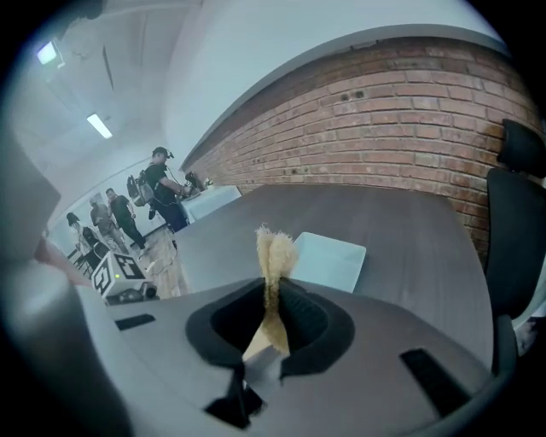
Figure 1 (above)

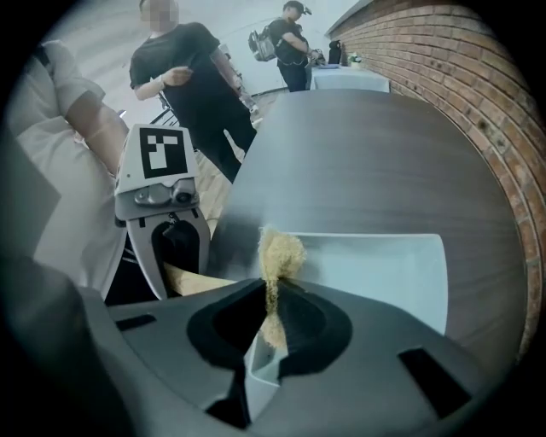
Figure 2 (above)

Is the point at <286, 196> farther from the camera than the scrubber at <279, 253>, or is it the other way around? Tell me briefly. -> The point at <286, 196> is further.
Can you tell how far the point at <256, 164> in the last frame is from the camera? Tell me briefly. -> It's about 27.0 centimetres away.
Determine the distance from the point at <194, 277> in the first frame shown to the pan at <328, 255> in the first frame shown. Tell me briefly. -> My estimate is 38.8 centimetres.
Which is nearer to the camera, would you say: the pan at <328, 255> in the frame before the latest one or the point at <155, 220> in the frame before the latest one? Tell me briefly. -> The pan at <328, 255> in the frame before the latest one, I think.
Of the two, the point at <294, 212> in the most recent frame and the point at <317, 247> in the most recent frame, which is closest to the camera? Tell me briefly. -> I'd say the point at <317, 247> in the most recent frame.
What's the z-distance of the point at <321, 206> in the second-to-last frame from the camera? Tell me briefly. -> 51.4 centimetres.
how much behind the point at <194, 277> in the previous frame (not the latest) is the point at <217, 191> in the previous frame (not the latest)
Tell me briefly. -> Approximately 114.6 centimetres.
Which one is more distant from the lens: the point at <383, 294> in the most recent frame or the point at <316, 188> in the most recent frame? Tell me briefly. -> The more distant is the point at <316, 188> in the most recent frame.
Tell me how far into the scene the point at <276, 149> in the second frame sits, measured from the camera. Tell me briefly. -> It's roughly 27.5 centimetres from the lens.
